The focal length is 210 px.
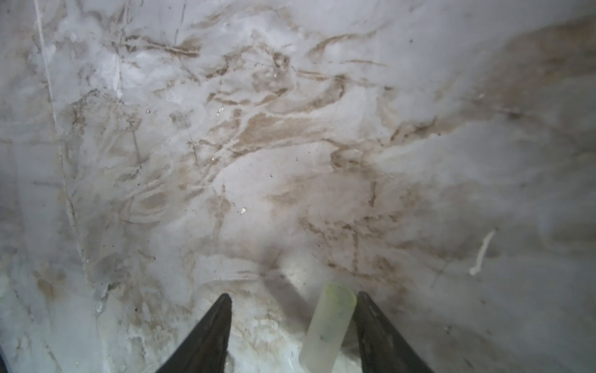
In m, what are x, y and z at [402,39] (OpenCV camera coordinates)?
(0.049, -0.061, 0.094)

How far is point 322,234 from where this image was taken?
0.10 metres

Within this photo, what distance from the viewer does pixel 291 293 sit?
10.9 cm

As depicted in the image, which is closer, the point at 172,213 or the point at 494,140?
the point at 494,140

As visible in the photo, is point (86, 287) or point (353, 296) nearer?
point (353, 296)

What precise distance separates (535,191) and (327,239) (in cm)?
8.0

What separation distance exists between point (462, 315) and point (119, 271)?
21.2cm

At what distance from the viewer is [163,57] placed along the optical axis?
146mm

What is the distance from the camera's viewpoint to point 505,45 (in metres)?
0.08

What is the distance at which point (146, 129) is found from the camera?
15.0 centimetres

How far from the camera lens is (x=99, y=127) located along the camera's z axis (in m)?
0.17

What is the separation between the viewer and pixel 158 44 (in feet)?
0.48

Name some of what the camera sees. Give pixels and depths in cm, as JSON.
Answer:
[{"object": "pale translucent pen cap", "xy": [328, 326], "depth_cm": 9.9}]

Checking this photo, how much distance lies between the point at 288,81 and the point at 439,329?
0.13 metres

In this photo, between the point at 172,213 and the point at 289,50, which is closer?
the point at 289,50

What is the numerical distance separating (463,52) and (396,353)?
108mm

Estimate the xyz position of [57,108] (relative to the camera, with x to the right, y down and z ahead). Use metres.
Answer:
(-0.218, -0.066, 0.192)

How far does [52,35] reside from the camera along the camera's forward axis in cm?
19.9
